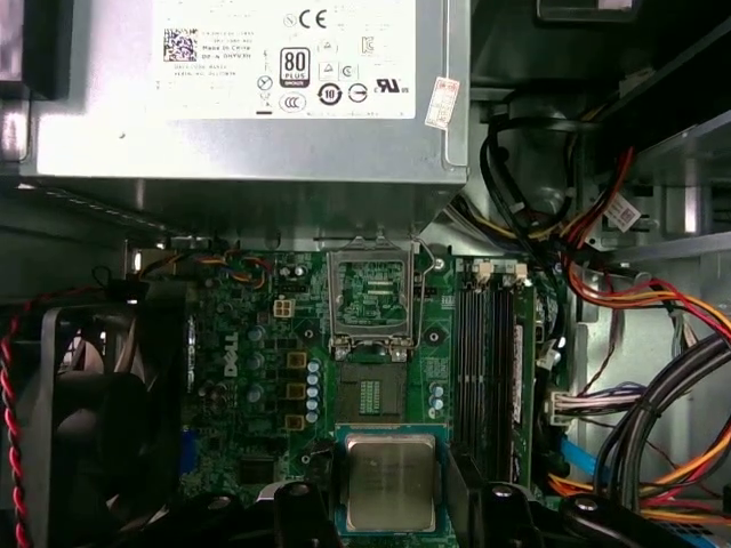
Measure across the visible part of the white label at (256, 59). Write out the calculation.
True size ≈ 7.7 cm
Opposite edges: (154, 59), (415, 59)
Apparent size = 415 - 154 = 261 px
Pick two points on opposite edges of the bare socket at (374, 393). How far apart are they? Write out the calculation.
True size ≈ 4.1 cm
Opposite edges: (337, 393), (406, 393)
Apparent size = 406 - 337 = 69 px
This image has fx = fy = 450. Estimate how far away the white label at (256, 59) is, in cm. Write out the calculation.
Depth = focal length × true size / apparent size = 450 × 7.7 / 261 = 13.3 cm
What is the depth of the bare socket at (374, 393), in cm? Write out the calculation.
Depth = focal length × true size / apparent size = 450 × 4.1 / 69 = 26.7 cm
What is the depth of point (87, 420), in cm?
15.7
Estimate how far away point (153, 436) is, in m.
0.211
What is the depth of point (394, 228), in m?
0.229
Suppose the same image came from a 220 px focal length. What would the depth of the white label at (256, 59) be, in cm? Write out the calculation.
Depth = focal length × true size / apparent size = 220 × 7.7 / 261 = 6.5 cm
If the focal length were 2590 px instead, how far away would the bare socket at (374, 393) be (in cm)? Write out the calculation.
Depth = focal length × true size / apparent size = 2590 × 4.1 / 69 = 153.9 cm
